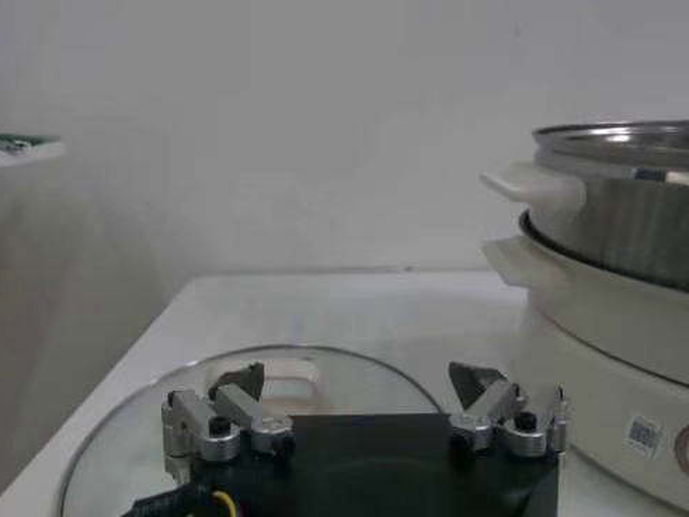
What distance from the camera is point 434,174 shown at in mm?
651

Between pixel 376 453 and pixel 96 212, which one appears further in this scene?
pixel 96 212

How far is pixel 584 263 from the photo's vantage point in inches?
11.24

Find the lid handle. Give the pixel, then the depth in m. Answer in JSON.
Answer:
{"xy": [288, 374], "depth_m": 0.324}

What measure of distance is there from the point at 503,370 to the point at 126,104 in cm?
58.7

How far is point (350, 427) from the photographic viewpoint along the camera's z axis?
0.171 metres

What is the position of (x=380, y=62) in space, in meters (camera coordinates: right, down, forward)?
(0.047, -0.256, 0.605)

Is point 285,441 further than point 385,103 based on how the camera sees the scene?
No

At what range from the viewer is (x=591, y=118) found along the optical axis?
620 millimetres

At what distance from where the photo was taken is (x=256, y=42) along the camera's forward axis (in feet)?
1.973

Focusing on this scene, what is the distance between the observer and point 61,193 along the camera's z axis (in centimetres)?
67.7

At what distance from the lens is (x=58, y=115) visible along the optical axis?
64.0 cm

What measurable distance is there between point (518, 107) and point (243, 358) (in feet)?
1.561

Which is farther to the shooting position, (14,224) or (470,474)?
(14,224)

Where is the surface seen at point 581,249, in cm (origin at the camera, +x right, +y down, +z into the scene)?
(14.9, -0.6, 29.2)

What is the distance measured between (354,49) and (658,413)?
1.704ft

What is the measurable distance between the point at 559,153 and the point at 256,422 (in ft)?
0.846

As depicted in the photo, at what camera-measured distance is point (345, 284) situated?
2.132ft
